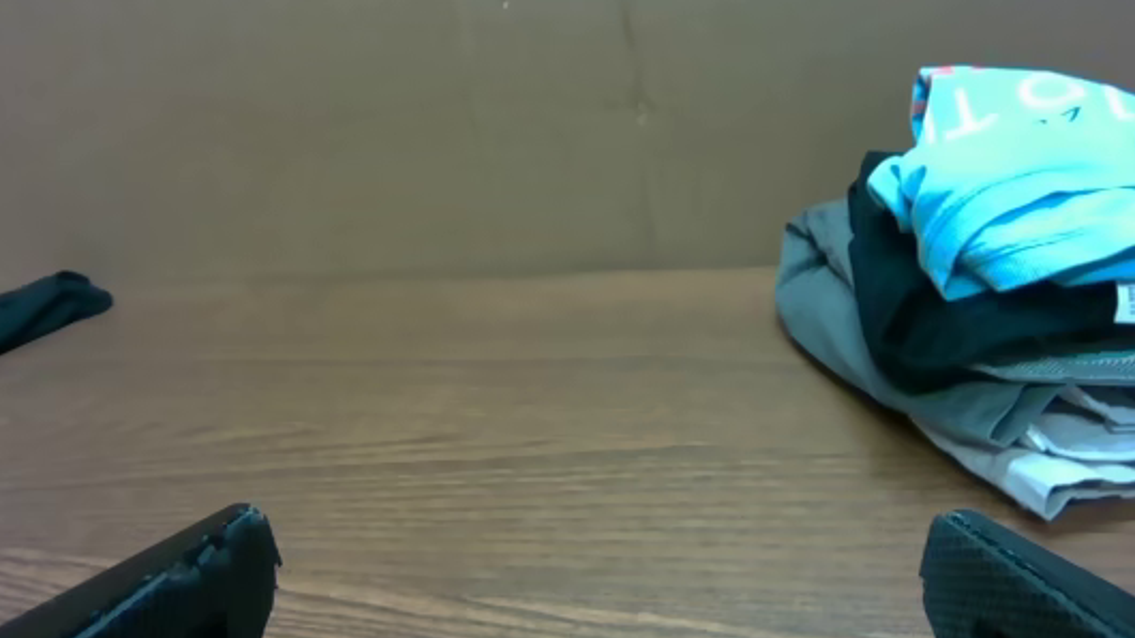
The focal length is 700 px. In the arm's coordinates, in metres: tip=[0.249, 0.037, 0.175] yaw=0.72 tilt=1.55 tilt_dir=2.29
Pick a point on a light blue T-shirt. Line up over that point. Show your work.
Light blue T-shirt: pixel (1086, 163)
Going straight down, the gripper lands: below the picture
Offset right in the picture: about 0.232 m
Offset up in the picture: about 0.259 m
Picture right, in the arm's axes = (cos(yaw), sin(yaw)) = (cos(0.72), sin(0.72)) = (0.752, 0.659)
Picture up, in the arm's axes = (-sin(yaw), cos(yaw)) = (-0.659, 0.752)
Move = offset right * picture right + offset up * picture up = 0.232 * (0.752, 0.659) + 0.259 * (-0.659, 0.752) = (0.004, 0.348) m
New position = tip + move = (0.249, 0.037) + (0.004, 0.348) = (0.253, 0.385) m
Distance to move = sqrt(0.004^2 + 0.348^2) = 0.348 m
Lined up before moving (within 0.02 m)? 0.348 >= 0.02, so no
